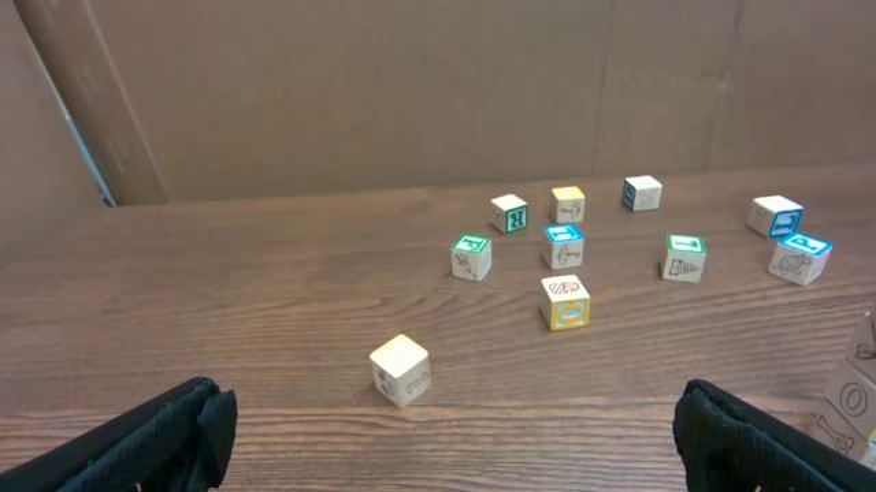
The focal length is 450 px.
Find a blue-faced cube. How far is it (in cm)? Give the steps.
Position in the image: (801, 254)
Opposite edges: (791, 280), (808, 236)
Apparent size = √((808 − 791)² + (280 − 236)²) = 47 px
True size ≈ 3.9 cm
Depth = focal length × true size ÷ apparent size = 450 × 3.9 ÷ 47 = 37.3 cm
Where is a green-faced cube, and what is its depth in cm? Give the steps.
Position in the image: (686, 246)
Opposite edges: (682, 281), (687, 235)
Apparent size = √((687 − 682)² + (281 − 235)²) = 46 px
True size ≈ 4.1 cm
Depth = focal length × true size ÷ apparent size = 450 × 4.1 ÷ 46 = 40.1 cm
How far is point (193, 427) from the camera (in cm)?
8.2
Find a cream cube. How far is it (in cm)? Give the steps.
Position in the image: (400, 360)
Opposite edges: (384, 345), (421, 394)
Apparent size = √((421 − 384)² + (394 − 345)²) = 61 px
True size ≈ 4.2 cm
Depth = focal length × true size ÷ apparent size = 450 × 4.2 ÷ 61 = 31.0 cm
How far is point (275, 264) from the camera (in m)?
0.48
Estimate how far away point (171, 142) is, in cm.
64.8
